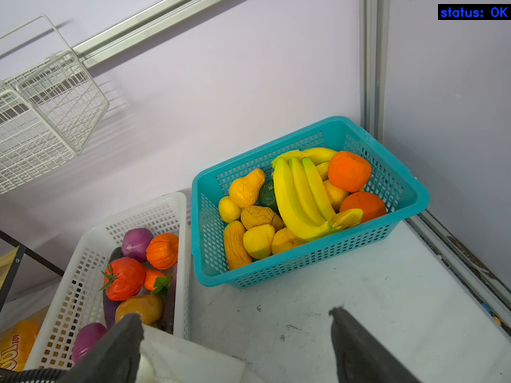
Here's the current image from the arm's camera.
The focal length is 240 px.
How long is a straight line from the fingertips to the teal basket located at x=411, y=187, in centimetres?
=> 35.1 cm
